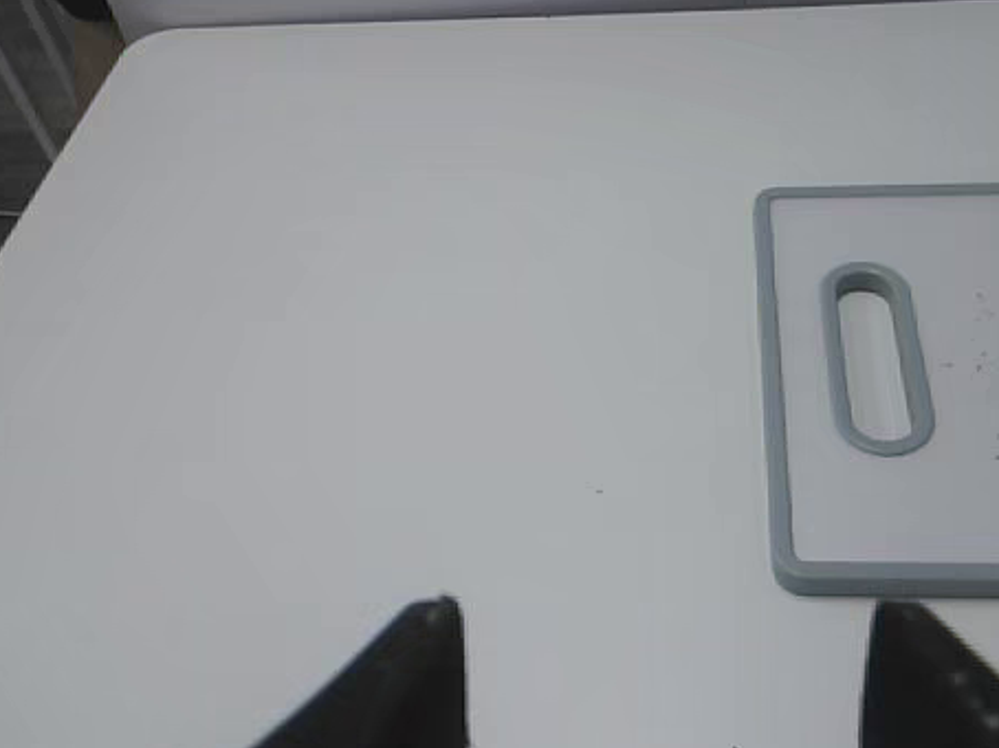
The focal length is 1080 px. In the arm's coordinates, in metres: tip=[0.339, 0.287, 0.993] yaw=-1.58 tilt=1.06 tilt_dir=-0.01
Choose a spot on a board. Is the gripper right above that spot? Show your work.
Board: pixel (969, 471)
Spot straight below the gripper: below the picture
Offset right in the picture ≈ 0.127 m
Offset up in the picture ≈ 0.201 m
Picture right, in the arm's axes = (cos(yaw), sin(yaw)) = (cos(-1.58), sin(-1.58)) = (-0.009, -1.000)
Picture up, in the arm's axes = (-sin(yaw), cos(yaw)) = (1.000, -0.009)
Move = offset right · picture right + offset up · picture up = 0.127 · (-0.009, -1.000) + 0.201 · (1.000, -0.009) = (0.200, -0.129) m
Goal = tip + move = (0.339, 0.287) + (0.200, -0.129) = (0.539, 0.158) m
Length of the move = √(0.200² + (-0.129)²) = 0.238 m
Lined up (within 0.02 m)? 0.238 ≥ 0.02, so no
